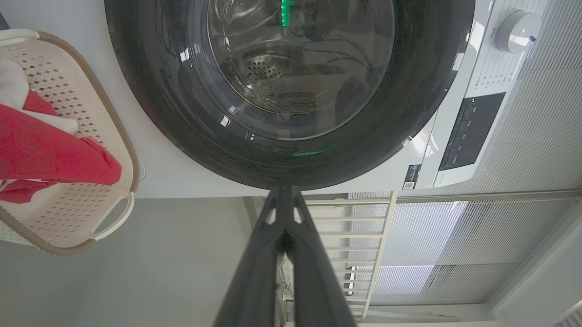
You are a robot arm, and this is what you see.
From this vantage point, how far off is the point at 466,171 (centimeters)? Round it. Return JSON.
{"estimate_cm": 50}
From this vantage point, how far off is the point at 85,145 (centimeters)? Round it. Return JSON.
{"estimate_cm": 35}
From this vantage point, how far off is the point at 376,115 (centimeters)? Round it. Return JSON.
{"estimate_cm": 38}
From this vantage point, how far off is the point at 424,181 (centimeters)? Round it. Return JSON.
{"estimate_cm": 50}
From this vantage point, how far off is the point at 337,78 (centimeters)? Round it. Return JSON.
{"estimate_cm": 39}
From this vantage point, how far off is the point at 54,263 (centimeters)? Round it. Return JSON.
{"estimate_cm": 41}
